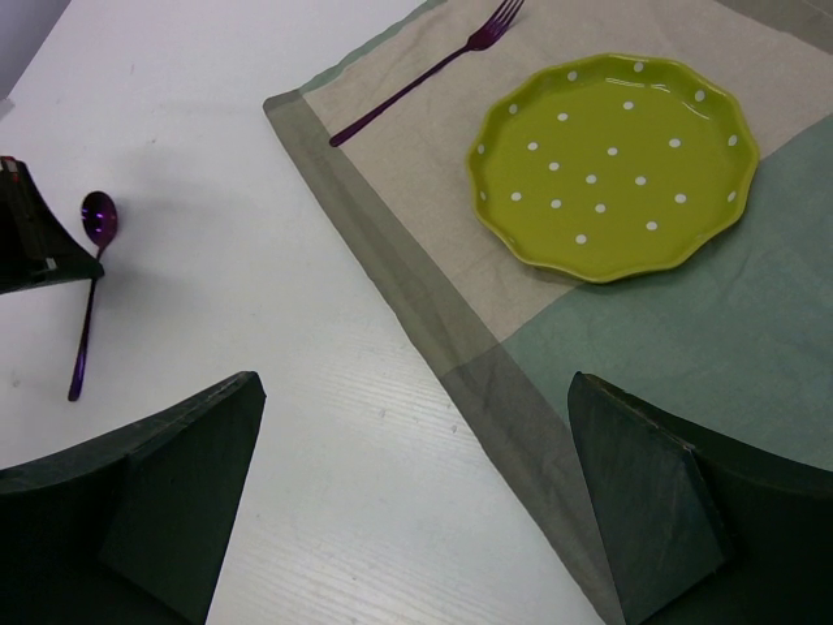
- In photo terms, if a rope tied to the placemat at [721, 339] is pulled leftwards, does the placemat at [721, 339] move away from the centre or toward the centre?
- toward the centre
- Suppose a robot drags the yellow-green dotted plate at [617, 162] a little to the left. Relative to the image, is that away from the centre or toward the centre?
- toward the centre
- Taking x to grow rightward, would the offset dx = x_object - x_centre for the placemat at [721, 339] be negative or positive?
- positive
